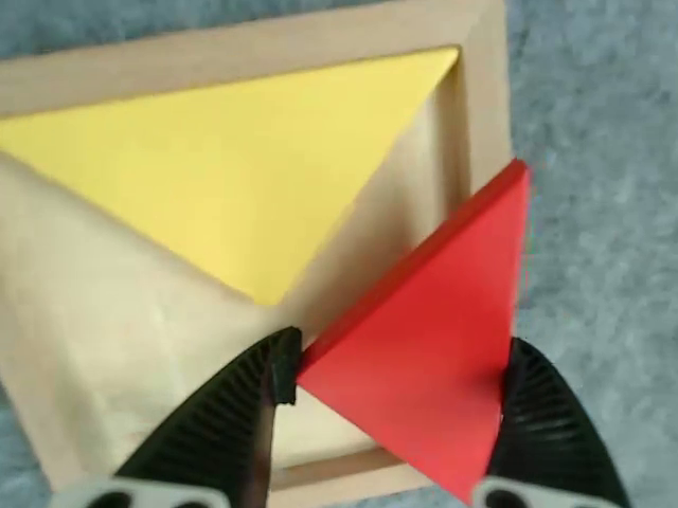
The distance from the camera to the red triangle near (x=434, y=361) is 9.2 cm.
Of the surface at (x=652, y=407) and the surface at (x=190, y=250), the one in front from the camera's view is the surface at (x=190, y=250).
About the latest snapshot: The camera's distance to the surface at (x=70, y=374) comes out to 11.5 cm.
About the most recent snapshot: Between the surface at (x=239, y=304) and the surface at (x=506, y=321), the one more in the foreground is the surface at (x=506, y=321).
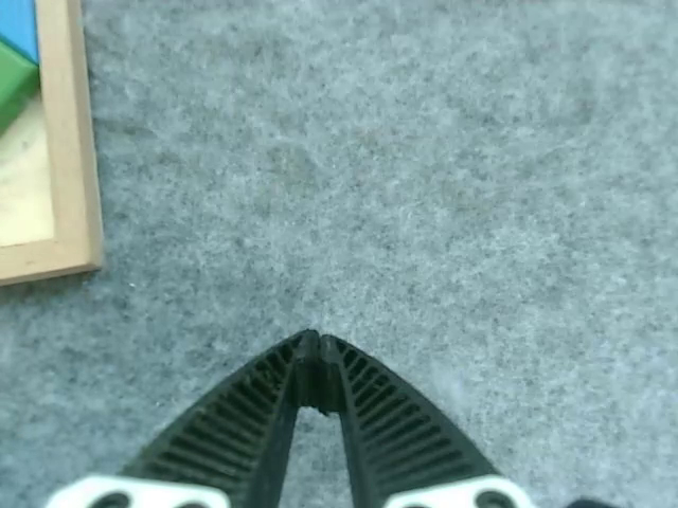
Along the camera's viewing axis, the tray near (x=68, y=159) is 13.5 cm out.
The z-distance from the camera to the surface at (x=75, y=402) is 13.2 cm.
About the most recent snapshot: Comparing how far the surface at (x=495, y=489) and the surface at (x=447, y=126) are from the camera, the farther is the surface at (x=447, y=126).
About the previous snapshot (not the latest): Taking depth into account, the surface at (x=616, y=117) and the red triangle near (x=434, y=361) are 7.4 cm apart.
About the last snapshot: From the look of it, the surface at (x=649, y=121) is 14.4 cm from the camera.
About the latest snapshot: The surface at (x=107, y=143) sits 14.4 cm from the camera.
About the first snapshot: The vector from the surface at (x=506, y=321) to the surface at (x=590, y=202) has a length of 5.3 cm.
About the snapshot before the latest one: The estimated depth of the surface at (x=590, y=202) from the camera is 12.0 cm.
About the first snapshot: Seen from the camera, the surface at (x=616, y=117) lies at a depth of 11.3 cm.
